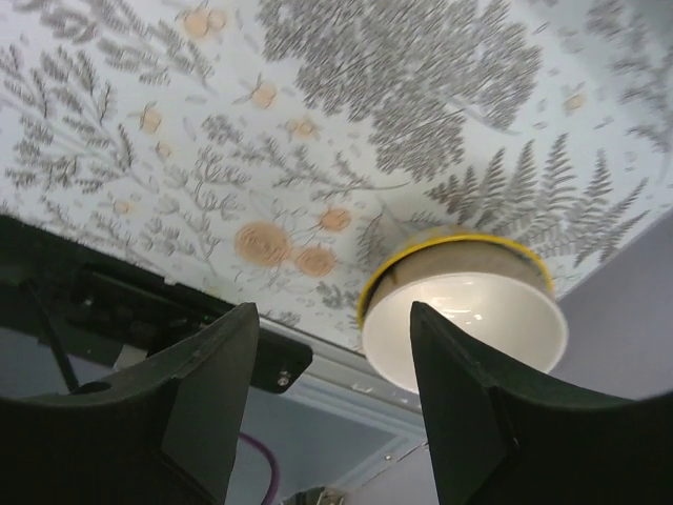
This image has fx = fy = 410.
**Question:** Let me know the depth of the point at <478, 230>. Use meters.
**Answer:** I'd estimate 0.294 m.

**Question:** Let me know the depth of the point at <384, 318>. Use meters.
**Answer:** I'd estimate 0.252 m.

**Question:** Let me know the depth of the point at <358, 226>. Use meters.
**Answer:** I'd estimate 0.290 m.

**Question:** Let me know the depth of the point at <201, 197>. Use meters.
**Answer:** I'd estimate 0.273 m.

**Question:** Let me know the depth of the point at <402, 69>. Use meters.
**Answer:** I'd estimate 0.227 m.

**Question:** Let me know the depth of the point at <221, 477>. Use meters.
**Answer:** I'd estimate 0.104 m.

